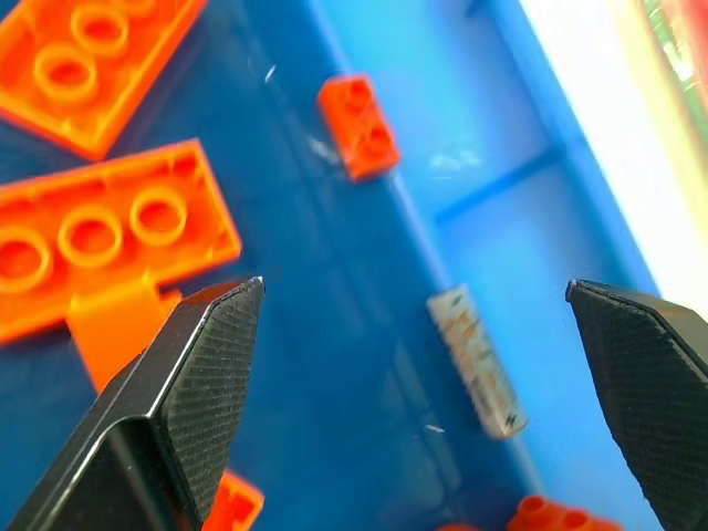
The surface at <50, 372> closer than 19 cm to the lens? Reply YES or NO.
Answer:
YES
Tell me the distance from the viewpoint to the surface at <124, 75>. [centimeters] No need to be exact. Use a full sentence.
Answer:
The distance from the camera to the surface at <124, 75> is 11 cm.
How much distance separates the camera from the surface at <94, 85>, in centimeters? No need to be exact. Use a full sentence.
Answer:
In this image, the depth of the surface at <94, 85> is roughly 11 cm.
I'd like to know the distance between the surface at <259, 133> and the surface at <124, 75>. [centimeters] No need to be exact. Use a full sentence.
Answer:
Between the surface at <259, 133> and the surface at <124, 75>, the distance is 4 cm.
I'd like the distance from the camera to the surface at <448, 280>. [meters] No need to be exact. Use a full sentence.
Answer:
From where the picture was taken, the surface at <448, 280> is about 0.15 m away.
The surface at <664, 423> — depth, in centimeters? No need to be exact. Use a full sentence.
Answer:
The surface at <664, 423> has a depth from the camera of 7 cm.
